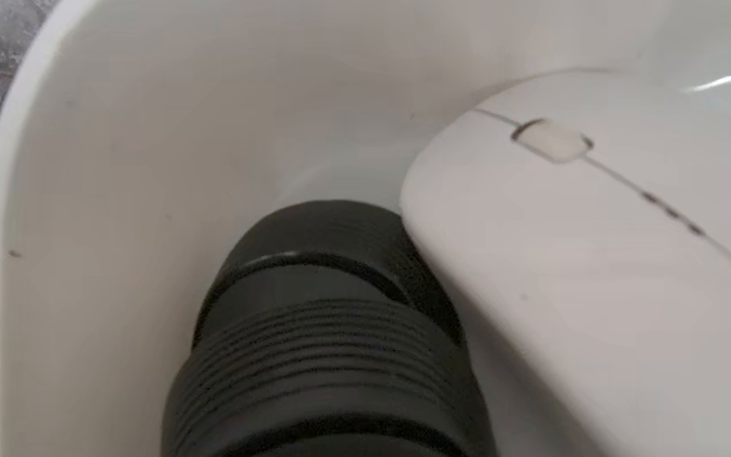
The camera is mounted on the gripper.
The estimated depth of the spot at <317, 342> from the camera is 4 inches.
The spot at <726, 214> appears at a camera distance of 4 inches.
The z-distance from the camera to the spot at <330, 400> is 3 inches.
The distance from the camera to the spot at <328, 382> is 3 inches.
The distance from the camera to the spot at <280, 421> is 3 inches.
